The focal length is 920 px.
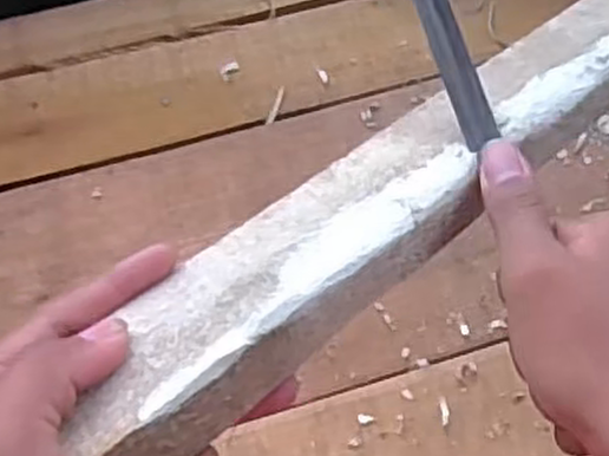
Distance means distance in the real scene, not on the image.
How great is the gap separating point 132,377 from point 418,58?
44.9 centimetres

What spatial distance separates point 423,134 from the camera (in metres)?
0.39

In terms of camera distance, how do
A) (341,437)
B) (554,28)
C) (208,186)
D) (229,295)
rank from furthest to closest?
(208,186), (341,437), (554,28), (229,295)

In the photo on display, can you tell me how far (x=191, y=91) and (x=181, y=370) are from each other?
42.6 centimetres

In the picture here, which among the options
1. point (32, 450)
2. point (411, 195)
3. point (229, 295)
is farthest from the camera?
point (411, 195)

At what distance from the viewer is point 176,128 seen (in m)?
0.69

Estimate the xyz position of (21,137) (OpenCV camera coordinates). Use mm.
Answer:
(-209, -68, 692)

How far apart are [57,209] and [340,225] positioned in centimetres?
35.6

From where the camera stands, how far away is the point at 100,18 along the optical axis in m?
0.73

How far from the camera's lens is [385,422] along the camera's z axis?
0.57 metres

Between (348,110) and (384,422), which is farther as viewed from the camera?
(348,110)

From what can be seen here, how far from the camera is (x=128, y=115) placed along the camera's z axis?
699mm

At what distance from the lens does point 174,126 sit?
0.69 m

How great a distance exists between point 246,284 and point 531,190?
118mm

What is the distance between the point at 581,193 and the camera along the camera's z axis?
630mm

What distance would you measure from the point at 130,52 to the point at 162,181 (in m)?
0.13

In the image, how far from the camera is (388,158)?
0.38 metres

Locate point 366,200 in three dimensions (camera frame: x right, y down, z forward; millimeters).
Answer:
(24, -11, 356)

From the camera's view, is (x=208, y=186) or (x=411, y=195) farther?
(x=208, y=186)

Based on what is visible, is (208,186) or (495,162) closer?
(495,162)

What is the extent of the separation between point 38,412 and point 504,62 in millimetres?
262

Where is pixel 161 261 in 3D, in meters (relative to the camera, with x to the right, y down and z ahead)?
(-0.051, 0.012, 0.334)

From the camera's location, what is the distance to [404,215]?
353 mm
